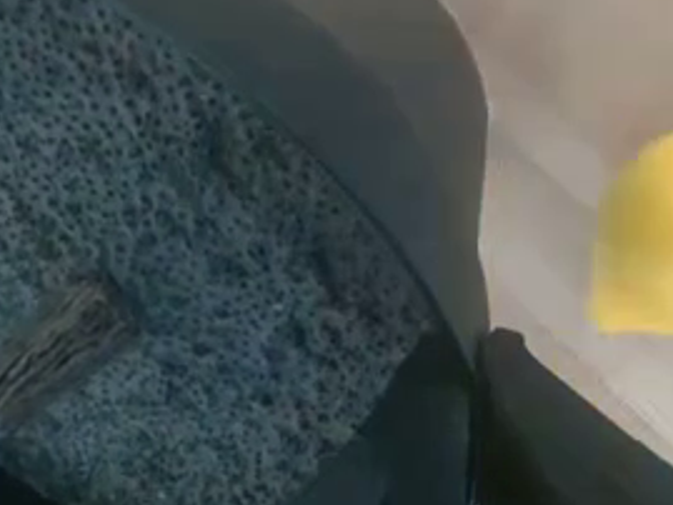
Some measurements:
Between the spot at (223, 346) and the spot at (446, 413), which is further from where the shot was taken?
1. the spot at (446, 413)
2. the spot at (223, 346)
2. the spot at (223, 346)
Depth of the spot at (474, 383) from the viewer?
1. 9.0 centimetres
2. 2.1 centimetres
3. 4.3 centimetres
1. 9.0 centimetres
how far away is the spot at (541, 136) from the camera in this shot
1. 39.8 centimetres
2. 19.4 centimetres
3. 9.4 centimetres
2. 19.4 centimetres
Need depth of the spot at (584, 423) from the camera.
1. 11.8 centimetres
2. 7.5 centimetres
3. 18.7 centimetres
4. 4.8 centimetres
2. 7.5 centimetres
Less than 40 centimetres between the lens and the spot at (554, 321)?
1. Yes
2. No
1. Yes
